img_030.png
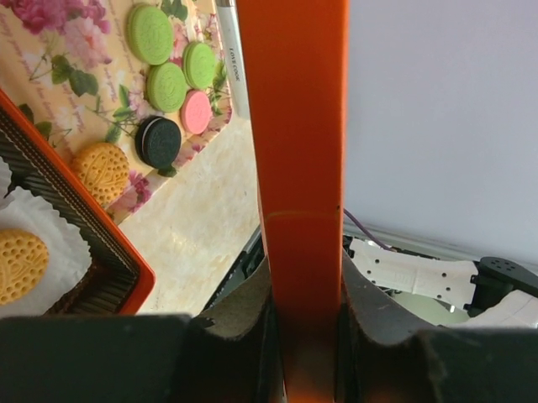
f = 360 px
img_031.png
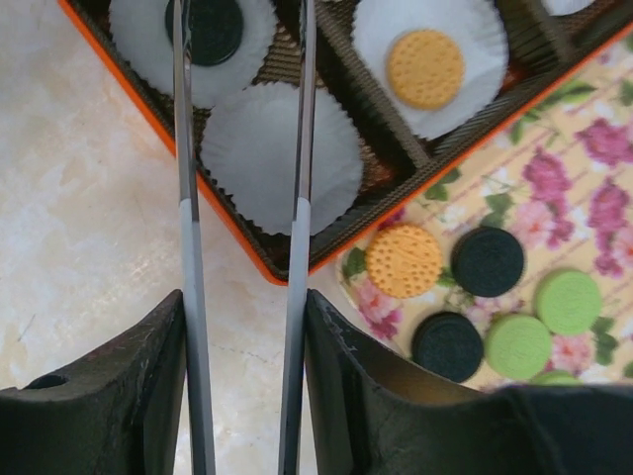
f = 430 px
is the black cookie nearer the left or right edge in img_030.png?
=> left
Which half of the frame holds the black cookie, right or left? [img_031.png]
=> right
